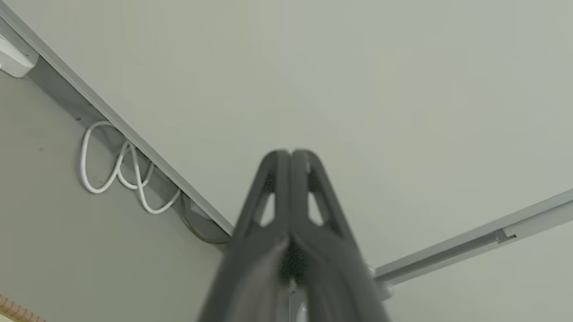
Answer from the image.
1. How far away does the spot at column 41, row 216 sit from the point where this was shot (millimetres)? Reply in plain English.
The distance from the camera to the spot at column 41, row 216 is 648 mm.
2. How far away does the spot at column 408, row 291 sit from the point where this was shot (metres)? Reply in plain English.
The estimated depth of the spot at column 408, row 291 from the camera is 0.981 m.
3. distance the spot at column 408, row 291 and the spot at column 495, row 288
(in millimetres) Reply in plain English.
The estimated distance from the spot at column 495, row 288 to the spot at column 408, row 291 is 176 mm.
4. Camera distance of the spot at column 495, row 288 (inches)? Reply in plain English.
The depth of the spot at column 495, row 288 is 37.7 in.
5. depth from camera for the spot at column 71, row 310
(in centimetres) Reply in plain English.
The distance from the camera to the spot at column 71, row 310 is 62.7 cm.
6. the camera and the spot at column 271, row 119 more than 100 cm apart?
nope
